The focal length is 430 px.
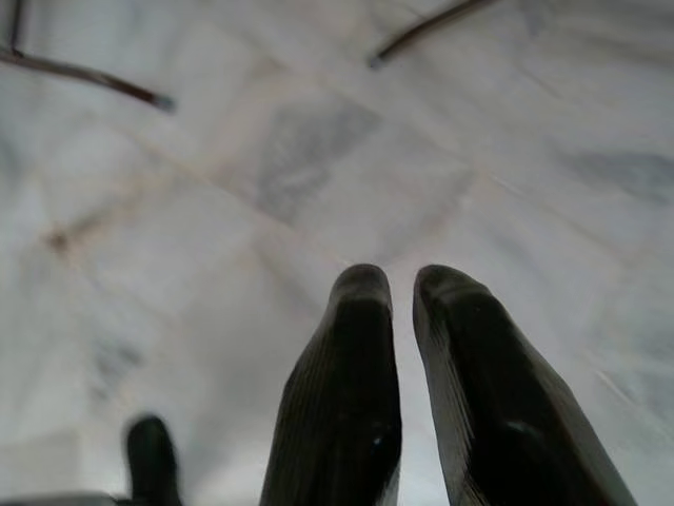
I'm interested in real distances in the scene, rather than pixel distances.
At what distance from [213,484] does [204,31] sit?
2.665ft

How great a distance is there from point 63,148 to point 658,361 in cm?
107.5

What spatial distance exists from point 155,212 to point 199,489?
46.0cm

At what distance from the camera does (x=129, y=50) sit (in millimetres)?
839

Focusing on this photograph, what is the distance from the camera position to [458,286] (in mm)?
79

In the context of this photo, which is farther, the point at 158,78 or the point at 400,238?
the point at 158,78

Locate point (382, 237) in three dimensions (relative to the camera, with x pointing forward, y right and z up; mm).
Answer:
(688, 73, 18)

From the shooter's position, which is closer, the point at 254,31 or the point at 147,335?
the point at 147,335

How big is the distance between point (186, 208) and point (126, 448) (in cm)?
40.1

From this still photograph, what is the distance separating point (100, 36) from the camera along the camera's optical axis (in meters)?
0.850

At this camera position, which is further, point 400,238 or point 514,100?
point 514,100

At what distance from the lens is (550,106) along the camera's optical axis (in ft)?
2.550

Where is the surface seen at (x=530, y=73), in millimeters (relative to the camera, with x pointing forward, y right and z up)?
(787, 359, 327)

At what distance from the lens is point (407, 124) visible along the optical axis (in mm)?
764

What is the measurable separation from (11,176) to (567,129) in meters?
1.047

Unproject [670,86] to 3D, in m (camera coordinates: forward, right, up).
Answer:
(0.783, 0.616, 0.299)

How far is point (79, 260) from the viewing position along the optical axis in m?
0.751

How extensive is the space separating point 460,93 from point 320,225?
363 mm

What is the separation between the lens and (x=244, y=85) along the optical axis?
80.5cm

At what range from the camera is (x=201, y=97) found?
2.645 feet

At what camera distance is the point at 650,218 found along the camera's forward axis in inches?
29.05
